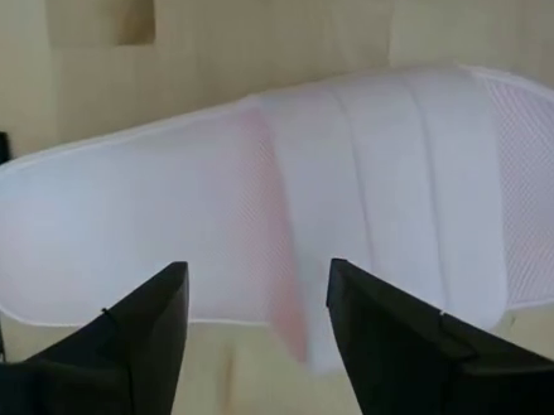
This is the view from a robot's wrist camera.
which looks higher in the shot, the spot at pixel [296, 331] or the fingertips The fingertips.
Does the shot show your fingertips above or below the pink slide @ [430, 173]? Below.
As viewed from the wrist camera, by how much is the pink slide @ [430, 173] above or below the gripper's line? 2.2 centimeters up.
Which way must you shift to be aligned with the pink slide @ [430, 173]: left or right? Right.
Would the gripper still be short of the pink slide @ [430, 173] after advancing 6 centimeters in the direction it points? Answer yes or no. No.
